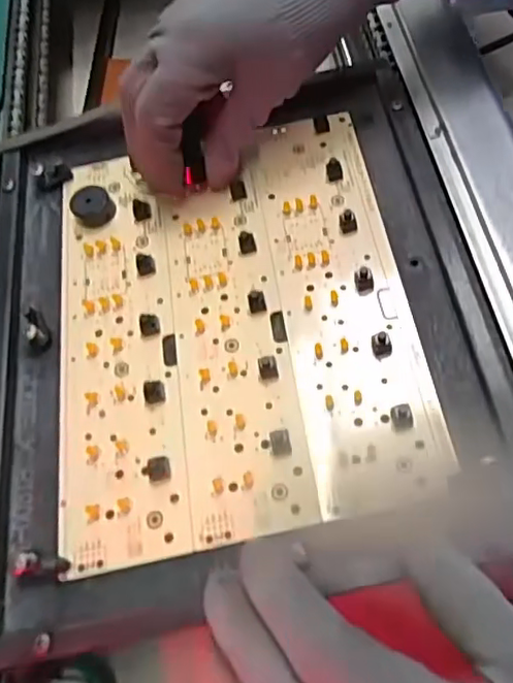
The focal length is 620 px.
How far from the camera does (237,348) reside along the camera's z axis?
299 mm

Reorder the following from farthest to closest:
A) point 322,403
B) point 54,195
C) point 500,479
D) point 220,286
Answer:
point 54,195
point 220,286
point 322,403
point 500,479

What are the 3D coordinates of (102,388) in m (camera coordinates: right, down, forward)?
(-0.071, 0.020, 0.302)

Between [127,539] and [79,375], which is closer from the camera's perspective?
[127,539]

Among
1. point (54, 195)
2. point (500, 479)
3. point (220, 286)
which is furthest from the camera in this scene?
point (54, 195)

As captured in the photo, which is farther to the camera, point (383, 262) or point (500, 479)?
point (383, 262)

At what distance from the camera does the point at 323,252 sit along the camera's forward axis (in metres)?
0.306

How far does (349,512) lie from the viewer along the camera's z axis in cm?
26.1

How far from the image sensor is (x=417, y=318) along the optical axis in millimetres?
290

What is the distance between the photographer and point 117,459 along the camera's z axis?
287 mm

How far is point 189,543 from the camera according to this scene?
26.8 cm

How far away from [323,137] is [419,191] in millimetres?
65

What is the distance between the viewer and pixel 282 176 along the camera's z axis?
33.3 cm

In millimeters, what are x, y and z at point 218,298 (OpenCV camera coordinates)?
(-18, -23, 311)

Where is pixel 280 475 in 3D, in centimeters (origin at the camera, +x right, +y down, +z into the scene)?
(1.1, 5.5, 27.3)

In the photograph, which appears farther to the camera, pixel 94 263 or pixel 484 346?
pixel 94 263

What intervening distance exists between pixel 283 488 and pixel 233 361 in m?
0.063

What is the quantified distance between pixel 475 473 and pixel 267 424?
9.1 centimetres

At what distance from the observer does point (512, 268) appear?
282 mm

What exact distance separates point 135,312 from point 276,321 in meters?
0.071

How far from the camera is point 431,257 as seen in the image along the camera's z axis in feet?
0.979

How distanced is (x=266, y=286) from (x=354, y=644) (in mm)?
164

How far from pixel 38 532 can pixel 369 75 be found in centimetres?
29.3
